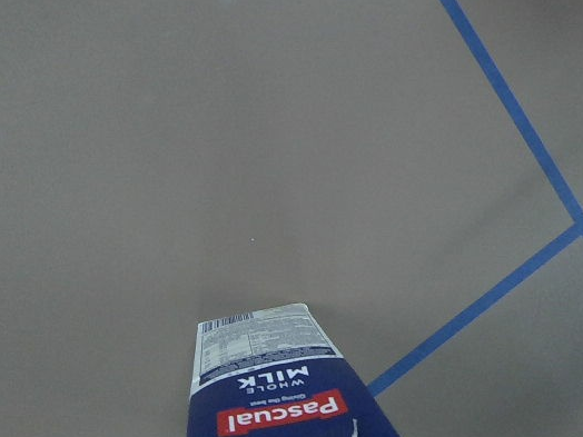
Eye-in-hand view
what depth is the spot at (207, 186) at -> 32.7 centimeters
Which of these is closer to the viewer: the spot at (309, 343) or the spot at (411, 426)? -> the spot at (309, 343)
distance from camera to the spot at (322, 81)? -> 33.4 centimeters
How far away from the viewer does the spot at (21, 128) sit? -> 30.8 centimeters
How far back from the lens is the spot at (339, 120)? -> 33.7 centimeters
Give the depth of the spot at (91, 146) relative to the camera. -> 31.4 centimeters
